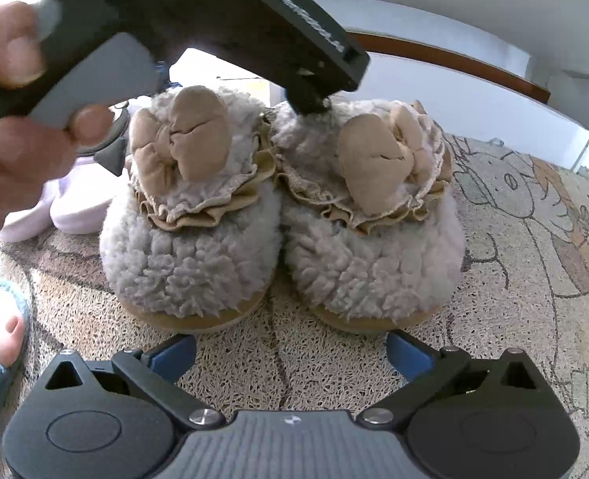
Prompt: Is the gap between the camera and pixel (199,250) smaller than 63 millimeters? Answer yes or no.
Response: No

Prompt: How far is pixel (388,17) away from pixel (512,326) in millimeters? A rough figure will do. Leave out the unit.
Response: 385

Prompt: Checking: how far is pixel (327,49) from my camera right now in millimeters? A rough figure will do. Leave out the unit.
Response: 74

Prompt: Which of pixel (136,452) or pixel (66,326) is the shorter distance from the camera?
Response: pixel (136,452)

Prompt: Not the pixel distance, the real one: how far is pixel (199,250) from pixel (136,452) in millimeters? A rough figure will do. Leave out the unit.
Response: 89

